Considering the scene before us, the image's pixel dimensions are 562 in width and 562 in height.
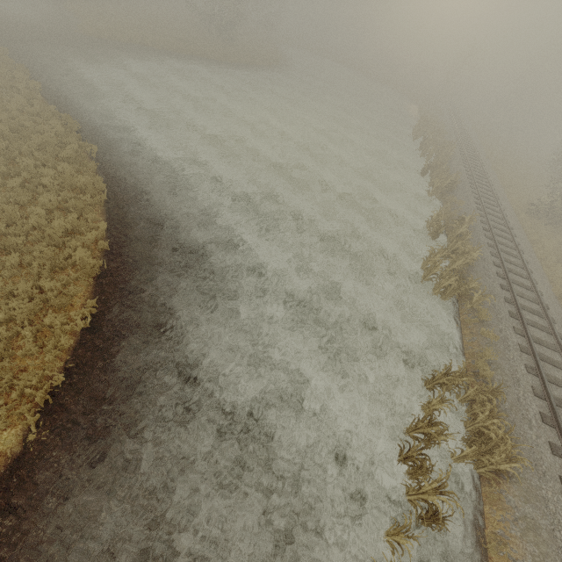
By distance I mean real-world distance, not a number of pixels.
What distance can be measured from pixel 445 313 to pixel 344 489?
9.33m

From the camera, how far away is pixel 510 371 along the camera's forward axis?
1084cm

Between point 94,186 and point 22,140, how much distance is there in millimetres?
4972

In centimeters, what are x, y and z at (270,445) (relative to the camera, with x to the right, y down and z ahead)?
(-30, 452, 772)

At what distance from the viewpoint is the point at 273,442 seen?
780cm

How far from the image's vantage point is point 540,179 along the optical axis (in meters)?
31.7

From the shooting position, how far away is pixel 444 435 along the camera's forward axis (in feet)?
26.4

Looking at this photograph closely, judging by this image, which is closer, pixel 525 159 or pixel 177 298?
pixel 177 298

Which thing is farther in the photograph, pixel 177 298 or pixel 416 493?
pixel 177 298

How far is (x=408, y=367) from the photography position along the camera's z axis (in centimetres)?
1073

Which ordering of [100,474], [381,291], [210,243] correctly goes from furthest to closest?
[381,291] → [210,243] → [100,474]

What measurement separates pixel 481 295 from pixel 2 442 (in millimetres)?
16552

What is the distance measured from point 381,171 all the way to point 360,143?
17.2 feet

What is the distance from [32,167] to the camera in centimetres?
1144

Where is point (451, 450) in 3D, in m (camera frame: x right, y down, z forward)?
(5.47, 5.41, 9.00)

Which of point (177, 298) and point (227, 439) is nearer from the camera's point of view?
point (227, 439)

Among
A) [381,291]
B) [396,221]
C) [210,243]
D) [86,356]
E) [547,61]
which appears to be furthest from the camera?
[547,61]

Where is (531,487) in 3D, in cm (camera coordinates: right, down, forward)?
(717, 591, 803)

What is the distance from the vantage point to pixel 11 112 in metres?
14.2
